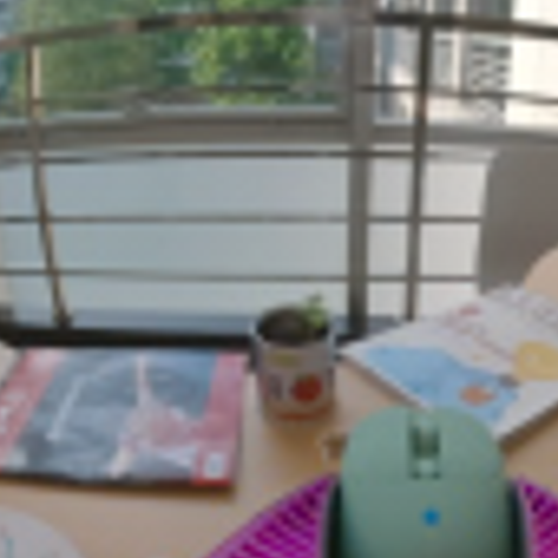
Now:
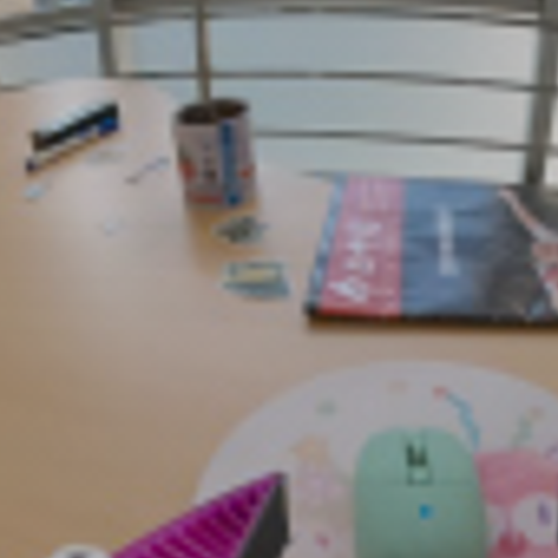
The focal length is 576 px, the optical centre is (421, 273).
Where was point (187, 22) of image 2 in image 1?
[28, 167]
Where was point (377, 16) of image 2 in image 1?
[193, 158]
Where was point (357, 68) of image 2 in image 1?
[179, 210]
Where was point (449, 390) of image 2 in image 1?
[6, 531]
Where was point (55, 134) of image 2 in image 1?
out of view
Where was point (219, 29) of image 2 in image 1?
[54, 174]
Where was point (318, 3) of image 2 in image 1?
[140, 147]
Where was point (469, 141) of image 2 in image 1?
[288, 274]
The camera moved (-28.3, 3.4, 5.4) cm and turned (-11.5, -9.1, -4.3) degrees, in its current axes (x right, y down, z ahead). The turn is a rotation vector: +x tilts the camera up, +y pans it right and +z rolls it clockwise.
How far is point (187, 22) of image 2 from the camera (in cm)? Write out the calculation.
Same point in image 1: (28, 167)
Lens distortion: too large to triangulate
Depth by eye ~ 168.3 cm
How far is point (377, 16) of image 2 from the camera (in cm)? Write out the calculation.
Same point in image 1: (193, 158)
Lens distortion: too large to triangulate
Depth by eye ~ 164.9 cm
